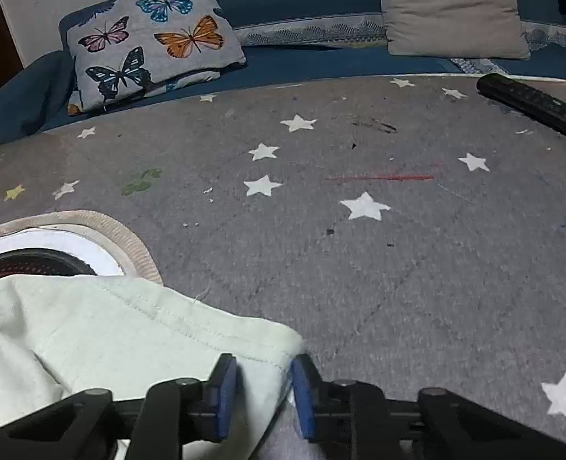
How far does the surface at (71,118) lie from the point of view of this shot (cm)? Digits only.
135.1
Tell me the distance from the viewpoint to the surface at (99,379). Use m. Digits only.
0.172
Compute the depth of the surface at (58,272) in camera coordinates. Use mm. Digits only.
242
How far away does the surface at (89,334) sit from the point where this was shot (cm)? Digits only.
19.3
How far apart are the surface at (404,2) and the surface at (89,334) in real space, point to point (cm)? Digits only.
159.8
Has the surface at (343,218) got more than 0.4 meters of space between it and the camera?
No.
